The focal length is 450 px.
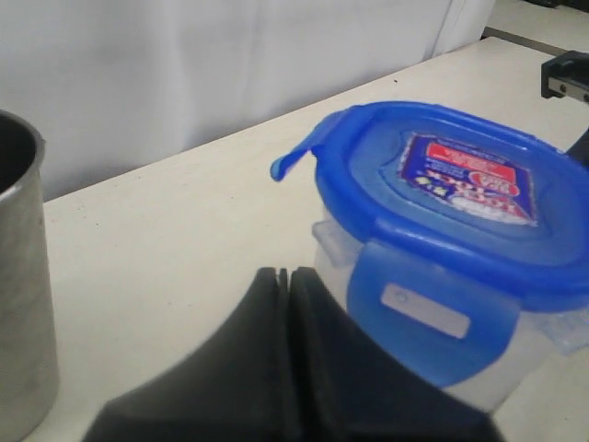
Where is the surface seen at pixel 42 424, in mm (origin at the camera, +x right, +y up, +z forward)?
(-127, -114, 232)

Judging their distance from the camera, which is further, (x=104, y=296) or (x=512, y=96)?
(x=512, y=96)

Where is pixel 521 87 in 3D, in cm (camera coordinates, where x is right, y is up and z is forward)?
(36.7, 18.2, 73.5)

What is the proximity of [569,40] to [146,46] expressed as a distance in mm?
979

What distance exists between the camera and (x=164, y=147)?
0.450 metres

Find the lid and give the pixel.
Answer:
(442, 184)

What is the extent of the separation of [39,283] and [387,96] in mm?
543

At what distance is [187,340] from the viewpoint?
0.281 metres

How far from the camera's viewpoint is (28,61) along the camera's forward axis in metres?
0.323

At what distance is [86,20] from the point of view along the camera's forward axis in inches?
13.39

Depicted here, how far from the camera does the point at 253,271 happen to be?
0.336 m

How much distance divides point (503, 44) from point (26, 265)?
3.245 ft

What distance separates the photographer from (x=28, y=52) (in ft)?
1.051

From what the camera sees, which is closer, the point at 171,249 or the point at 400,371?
the point at 400,371

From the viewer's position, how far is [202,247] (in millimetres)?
351

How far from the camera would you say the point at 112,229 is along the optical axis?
1.165 feet

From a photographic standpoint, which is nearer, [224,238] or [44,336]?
[44,336]

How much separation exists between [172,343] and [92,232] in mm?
125
